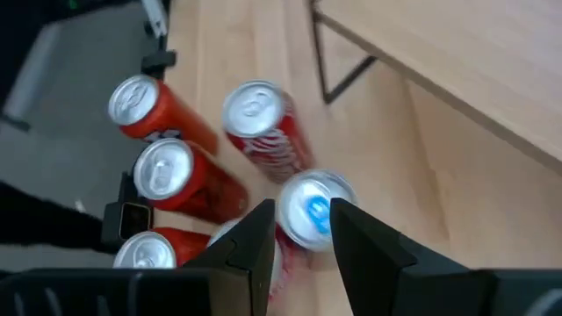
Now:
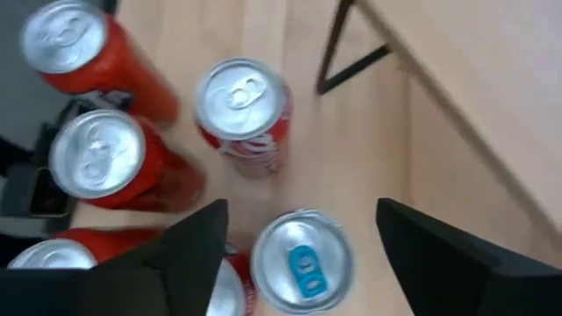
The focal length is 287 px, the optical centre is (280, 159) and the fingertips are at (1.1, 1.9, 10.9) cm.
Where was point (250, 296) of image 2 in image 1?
[286, 252]
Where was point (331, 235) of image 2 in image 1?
[335, 184]
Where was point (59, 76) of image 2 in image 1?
[131, 126]
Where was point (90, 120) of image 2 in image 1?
[155, 148]
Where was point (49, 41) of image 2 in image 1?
[124, 105]
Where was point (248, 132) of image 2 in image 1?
[262, 129]
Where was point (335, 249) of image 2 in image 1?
[338, 193]
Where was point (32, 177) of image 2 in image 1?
[120, 209]
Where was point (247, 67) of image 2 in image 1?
[256, 86]
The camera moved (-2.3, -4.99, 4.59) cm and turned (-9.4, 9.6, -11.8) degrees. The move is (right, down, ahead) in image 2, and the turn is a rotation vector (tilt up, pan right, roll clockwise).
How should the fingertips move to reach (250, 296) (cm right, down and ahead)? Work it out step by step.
In image 1: (286, 252)
Lens distortion: small
With the camera's turn undone = (286, 252) rotated by (9.4, -9.6, 11.8) degrees = (224, 198)
Disparity in y = 198 − 296 = -98 px
Pixels from centre = 198 − 159 = 39 px
Depth = (focal length × move down − pixels from centre × move ahead) / disparity = (287 × (-4.99) − 39 × 4.59) / (-98) = (-1432.13 − 179.01) / (-98) = -1611.14 / (-98) = 16.4 cm
Right of the camera = (x − centre x) × depth / focal length = (250 − 280) × 16.4 / 287 = -1.7 cm
Down from the camera = (y − centre y) × depth / focal length = (296 − 159) × 16.4 / 287 = 7.8 cm
From the fingertips = (right, down, depth) − fingertips = (-1.7, 7.8, 16.4) − (1.1, 1.9, 10.9) = (-2.8, 5.9, 5.5) cm
Would the fingertips close on that exact spot? no
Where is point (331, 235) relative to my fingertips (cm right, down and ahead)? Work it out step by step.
In image 1: (335, 184)
Lens distortion: small
With the camera's turn undone = (335, 184) rotated by (9.4, -9.6, 11.8) degrees = (285, 143)
Disparity in y = 143 − 235 = -92 px
Pixels from centre = 143 − 159 = -16 px
Depth = (focal length × move down − pixels from centre × move ahead) / disparity = (287 × (-4.99) − (-16) × 4.59) / (-92) = (-1432.13 − (-73.44)) / (-92) = -1358.69 / (-92) = 14.8 cm
Right of the camera = (x − centre x) × depth / focal length = (331 − 280) × 14.8 / 287 = 2.6 cm
Down from the camera = (y − centre y) × depth / focal length = (235 − 159) × 14.8 / 287 = 3.9 cm
From the fingertips = (right, down, depth) − fingertips = (2.6, 3.9, 14.8) − (1.1, 1.9, 10.9) = (1.5, 2.0, 3.9) cm
Would the fingertips close on that exact spot? no
